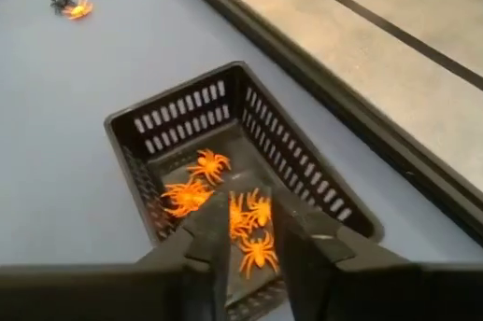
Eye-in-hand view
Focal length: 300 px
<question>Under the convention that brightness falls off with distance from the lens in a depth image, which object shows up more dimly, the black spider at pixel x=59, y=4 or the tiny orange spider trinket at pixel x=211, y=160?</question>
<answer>the black spider</answer>
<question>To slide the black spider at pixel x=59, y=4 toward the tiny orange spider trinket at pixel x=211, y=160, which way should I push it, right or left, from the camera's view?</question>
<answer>right</answer>
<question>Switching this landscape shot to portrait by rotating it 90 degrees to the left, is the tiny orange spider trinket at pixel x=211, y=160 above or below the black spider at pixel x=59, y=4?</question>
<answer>above</answer>
